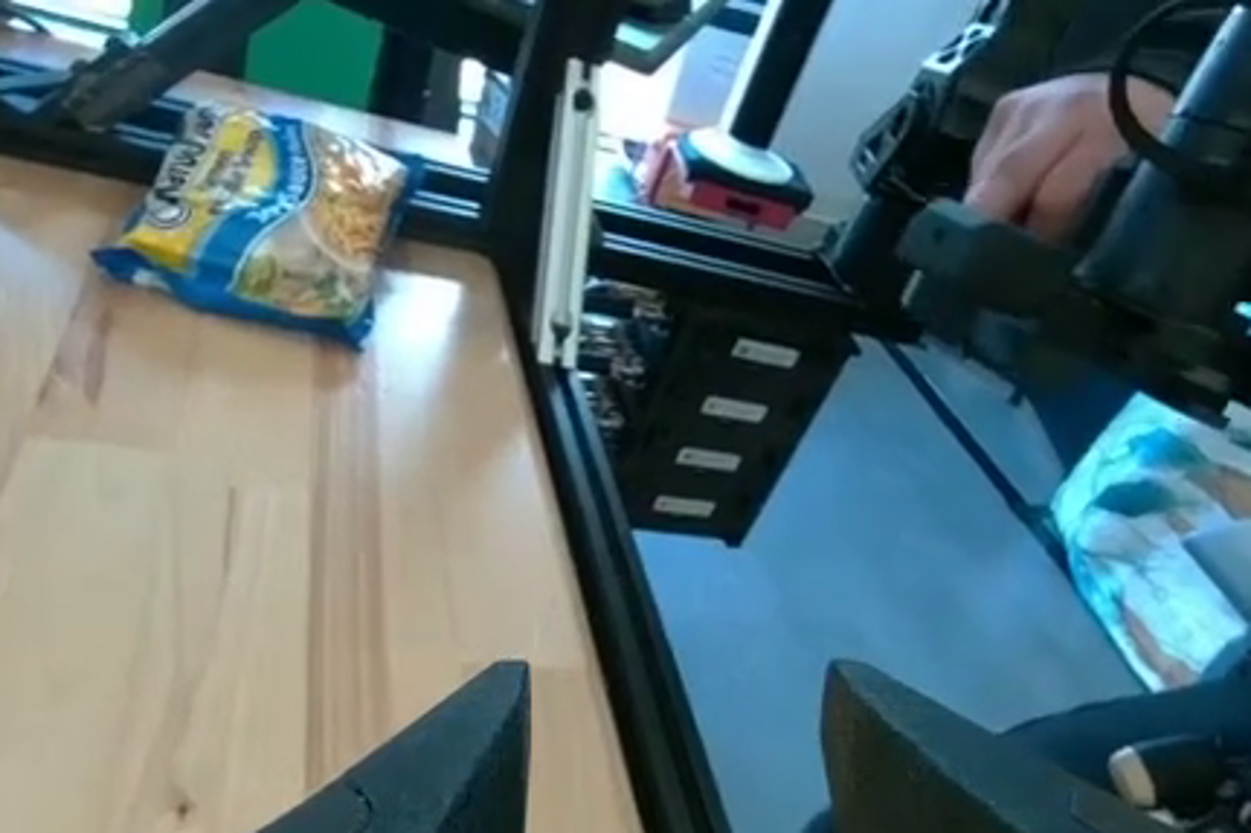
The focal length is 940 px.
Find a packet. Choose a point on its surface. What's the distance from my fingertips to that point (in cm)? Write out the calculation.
Where the fingertips would meet: pixel (672, 696), depth ≈ 11.0 cm
Packet: pixel (259, 230), depth ≈ 40.1 cm
Ahead = object depth − fingertip depth = 40.1 − 11.0 = 29.1 cm
Right of the fingertips ≈ -15.0 cm
Down from the fingertips ≈ -14.8 cm
Total distance = √(ahead² + right² + down²) = √(29.1² + (-15.0)² + (-14.8)²) = 35.9 cm
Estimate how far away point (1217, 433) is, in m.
1.974
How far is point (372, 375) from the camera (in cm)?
40.7
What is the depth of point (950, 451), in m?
2.500
